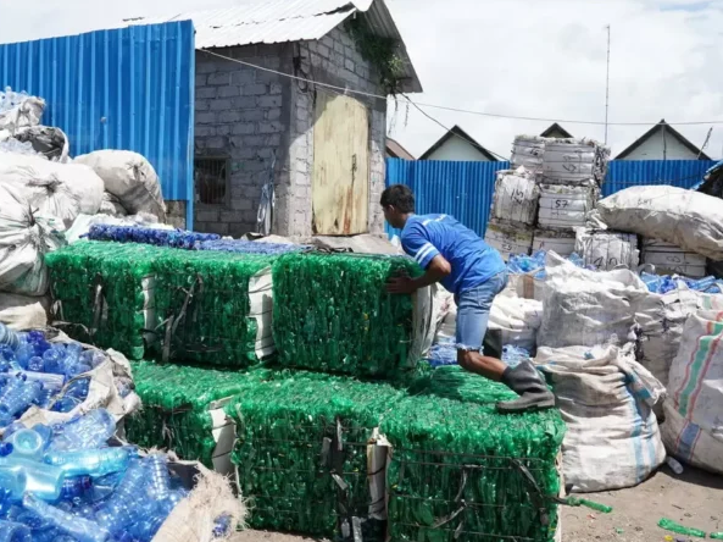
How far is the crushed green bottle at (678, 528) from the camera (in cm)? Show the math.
Edge pixels: (658, 521), (705, 537)
Physical size ≈ 26.9 cm
Size in pixels = sqrt((705 - 658)^2 + (537 - 521)^2) = 50 px
Focal length ≈ 700 px
Distance = focal length * physical size / size in pixels = 700 * 26.9 / 50 = 376.6 cm
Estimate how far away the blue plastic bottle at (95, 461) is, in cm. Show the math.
Edge pixels: (44, 460), (135, 453)
Physical size ≈ 36.2 cm
Size in pixels = sqrt((135 - 44)^2 + (460 - 453)^2) = 91 px
Distance = focal length * physical size / size in pixels = 700 * 36.2 / 91 = 278.5 cm
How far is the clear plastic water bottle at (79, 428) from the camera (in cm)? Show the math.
Edge pixels: (52, 433), (116, 427)
Physical size ≈ 28.0 cm
Size in pixels = sqrt((116 - 52)^2 + (433 - 427)^2) = 64 px
Distance = focal length * physical size / size in pixels = 700 * 28.0 / 64 = 306.2 cm
